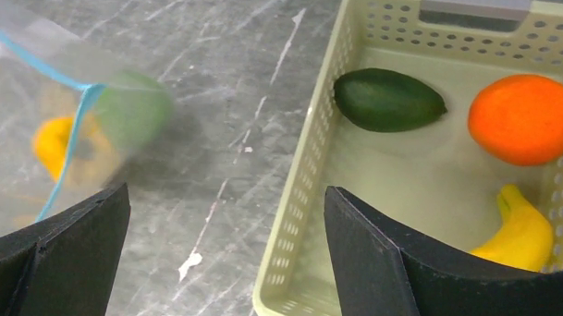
Input: If I push the orange ball from its left side, will it move toward the centre or away from the centre of the photo?
Output: Away from the centre
Input: Hit the avocado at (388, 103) sideways toward the farthest side edge of the frame. Which way is that, left or right?
Output: Left
Input: If the robot grabbed at the view's centre and missed the orange ball, on which side of the orange ball did that attempt land, left or right?
Output: Left
Input: Turning the picture 90 degrees clockwise into portrait, which half would hold the basket at (458, 40), the bottom or top?
Output: Bottom
Input: If the avocado were pushed a little toward the left edge of the frame, would it get farther from the centre?
Output: No
Input: Is the basket at (458, 40) more or less of a hazard to an arm working on the right side of the view than to one on the left?
Output: More
